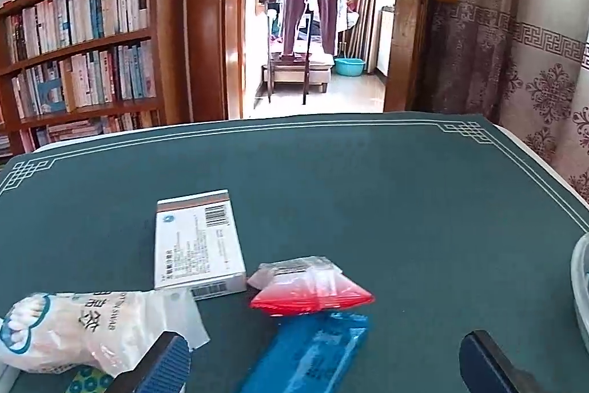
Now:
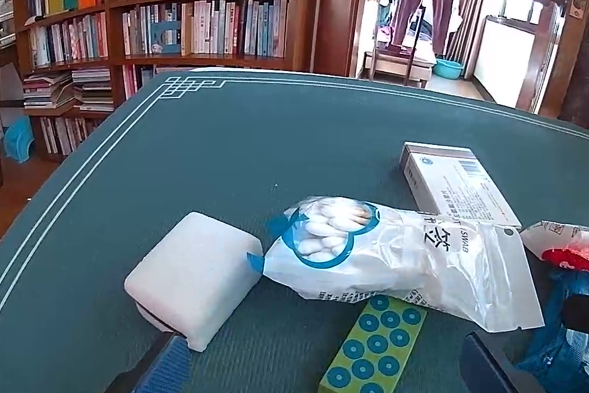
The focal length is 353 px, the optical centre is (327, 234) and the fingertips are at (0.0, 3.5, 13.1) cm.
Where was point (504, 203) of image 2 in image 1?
[235, 248]
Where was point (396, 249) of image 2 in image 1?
[59, 334]
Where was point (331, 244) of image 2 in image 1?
[22, 336]
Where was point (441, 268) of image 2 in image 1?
[92, 346]
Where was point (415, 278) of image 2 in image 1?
[80, 355]
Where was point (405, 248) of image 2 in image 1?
[65, 332]
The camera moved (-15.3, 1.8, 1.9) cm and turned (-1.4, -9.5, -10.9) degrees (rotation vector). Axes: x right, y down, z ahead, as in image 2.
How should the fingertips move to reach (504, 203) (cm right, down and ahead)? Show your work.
Same point in image 1: (235, 248)
Lens distortion: too large to triangulate
Depth by eye: about 23.2 cm
Right of the camera: about 12.9 cm
Down from the camera: about -2.2 cm
From the fingertips = (right, down, depth) - fingertips = (12.9, -2.2, 23.2) - (0.0, 3.5, 13.1) = (12.9, -5.7, 10.1) cm
Between the fingers? no
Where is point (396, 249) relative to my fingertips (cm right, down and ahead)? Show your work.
Same point in image 1: (59, 334)
Lens distortion: too large to triangulate
Depth by eye: about 14.6 cm
Right of the camera = (x - centre x) * depth / focal length = (396 - 327) * 14.6 / 353 = 2.9 cm
Down from the camera = (y - centre y) * depth / focal length = (249 - 234) * 14.6 / 353 = 0.6 cm
From the fingertips = (right, down, depth) - fingertips = (2.9, 0.6, 14.6) - (0.0, 3.5, 13.1) = (2.9, -2.9, 1.5) cm
Between the fingers? no
